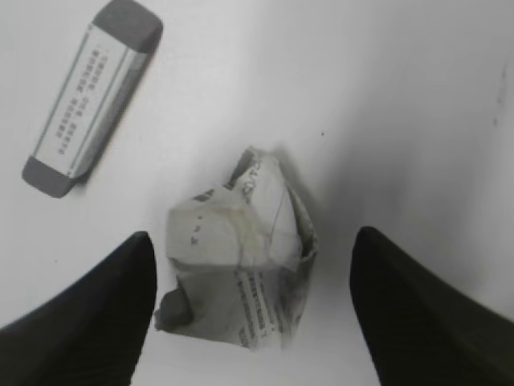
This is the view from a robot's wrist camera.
how far the waste paper at pixel <242, 266> from gripper fingers
[m] Just the number.
0.017
